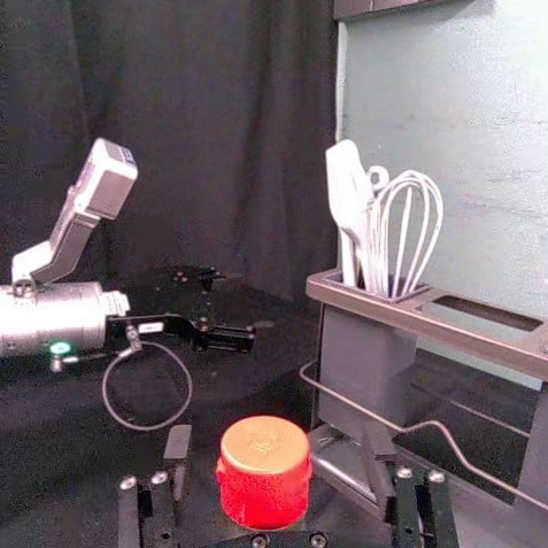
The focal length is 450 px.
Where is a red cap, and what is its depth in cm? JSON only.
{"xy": [263, 468], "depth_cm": 13.4}
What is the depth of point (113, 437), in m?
0.407
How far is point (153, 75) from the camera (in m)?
0.769
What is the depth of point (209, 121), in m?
0.839
